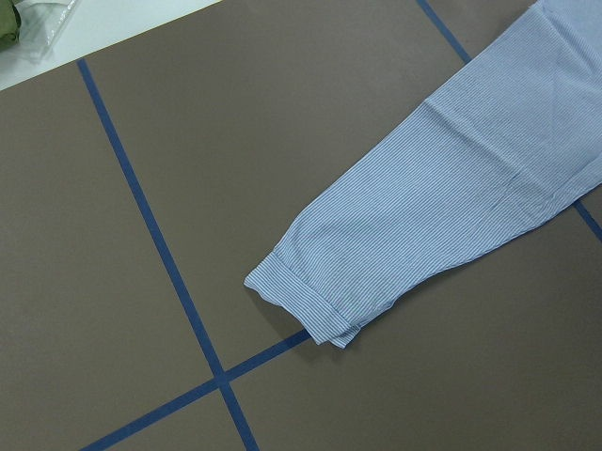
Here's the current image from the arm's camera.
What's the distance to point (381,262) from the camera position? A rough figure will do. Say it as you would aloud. forty-three centimetres
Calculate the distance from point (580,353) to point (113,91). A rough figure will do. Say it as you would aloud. fifty-five centimetres
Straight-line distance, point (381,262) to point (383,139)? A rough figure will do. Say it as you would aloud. fourteen centimetres
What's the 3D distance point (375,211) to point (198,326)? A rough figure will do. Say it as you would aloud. twenty-one centimetres
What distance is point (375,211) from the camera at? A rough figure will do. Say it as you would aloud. forty-four centimetres
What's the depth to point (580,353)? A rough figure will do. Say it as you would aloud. forty-one centimetres
